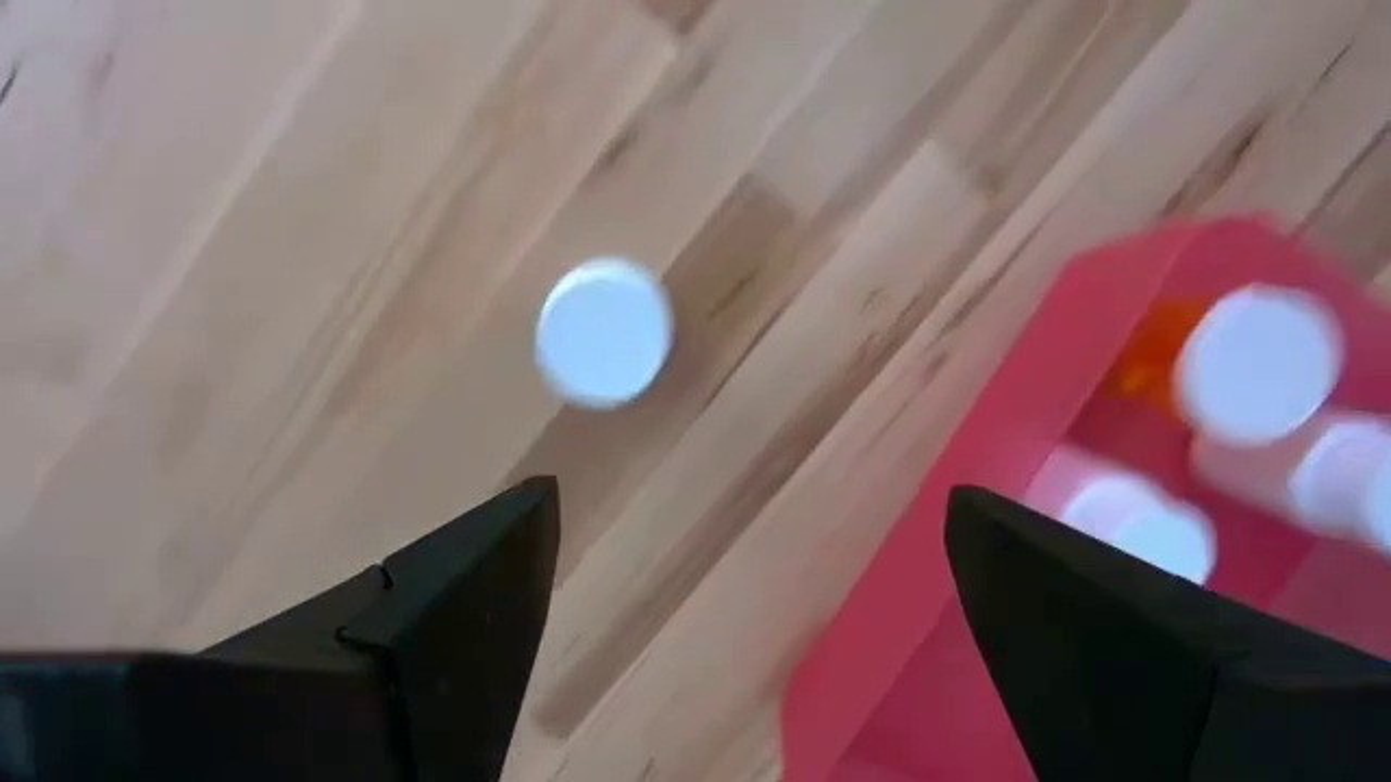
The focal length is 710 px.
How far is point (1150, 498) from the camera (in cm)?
22.0
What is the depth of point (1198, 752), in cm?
6.1
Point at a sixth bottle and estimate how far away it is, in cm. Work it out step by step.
Pixel: (605, 333)
Opposite edges: (535, 333), (672, 333)
Apparent size = 672 - 535 = 137 px
Physical size ≈ 3.7 cm
Depth = focal length * physical size / apparent size = 710 * 3.7 / 137 = 19.2 cm
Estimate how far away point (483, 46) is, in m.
0.239
